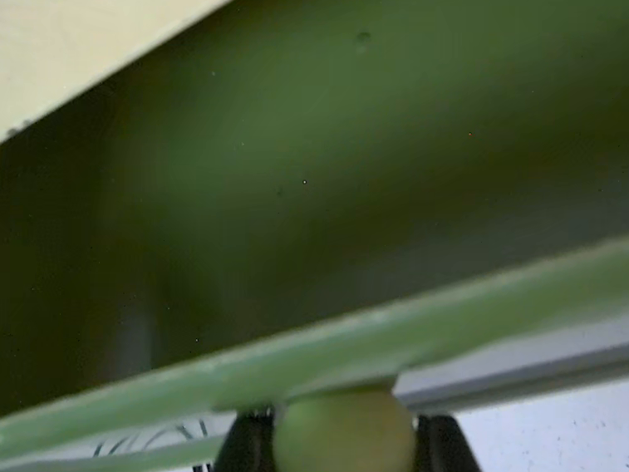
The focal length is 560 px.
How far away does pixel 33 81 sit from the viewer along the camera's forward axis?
11.7 centimetres

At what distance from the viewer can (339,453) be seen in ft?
0.298

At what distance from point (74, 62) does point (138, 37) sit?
0.064ft

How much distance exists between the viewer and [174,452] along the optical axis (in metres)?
0.138

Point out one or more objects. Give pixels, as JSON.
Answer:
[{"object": "top drawer", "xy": [491, 83]}]

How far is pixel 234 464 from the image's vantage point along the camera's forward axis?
0.087 metres

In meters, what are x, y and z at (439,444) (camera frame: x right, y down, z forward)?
(0.019, 0.028, 0.088)

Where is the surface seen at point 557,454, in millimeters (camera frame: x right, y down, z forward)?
(104, 84, 249)

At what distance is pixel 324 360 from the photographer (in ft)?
0.255

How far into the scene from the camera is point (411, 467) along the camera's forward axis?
0.093m

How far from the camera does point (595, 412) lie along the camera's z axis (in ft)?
0.798

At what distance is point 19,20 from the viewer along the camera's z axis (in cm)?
13.1
